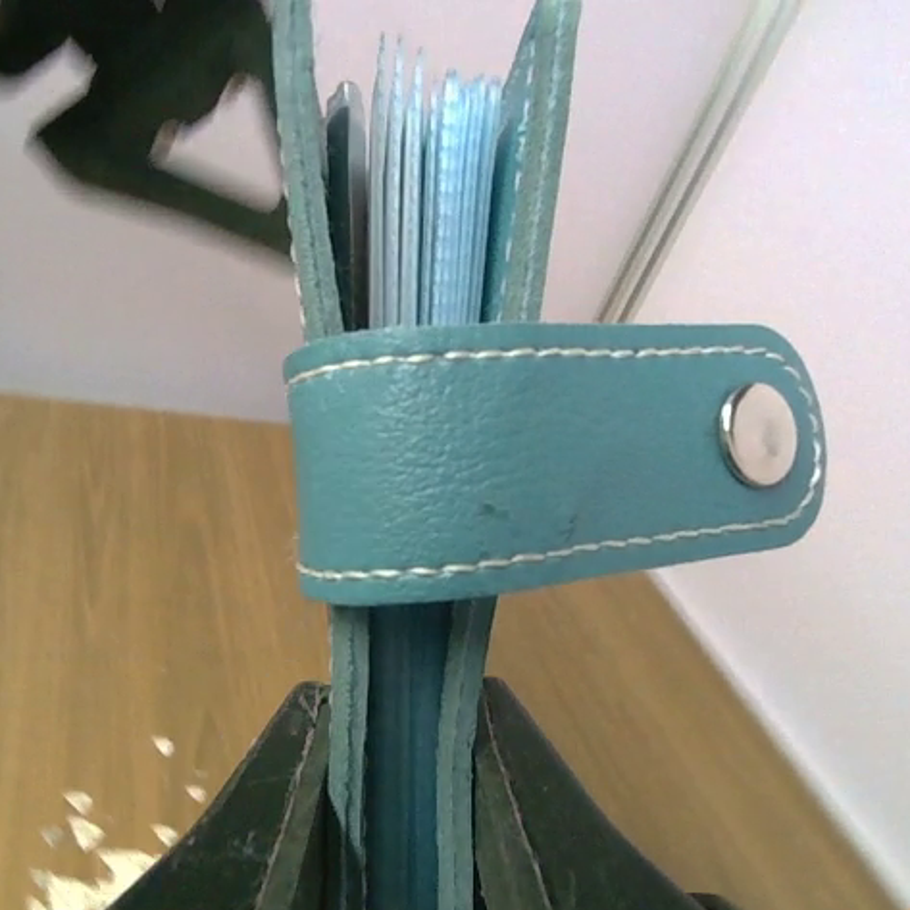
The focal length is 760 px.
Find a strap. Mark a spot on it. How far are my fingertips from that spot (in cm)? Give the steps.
Where the fingertips would meet: pixel (399, 723), depth ≈ 9.6 cm
Strap: pixel (566, 462), depth ≈ 6.4 cm
Ahead = object depth - fingertip depth = 6.4 - 9.6 = -3.2 cm
Right of the fingertips ≈ 1.4 cm
Down from the fingertips ≈ -3.3 cm
Distance = √(ahead² + right² + down²) = √((-3.2)² + 1.4² + (-3.3)²) = 4.8 cm
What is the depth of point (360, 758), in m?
0.072
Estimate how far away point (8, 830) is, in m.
0.355
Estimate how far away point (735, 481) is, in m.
0.070
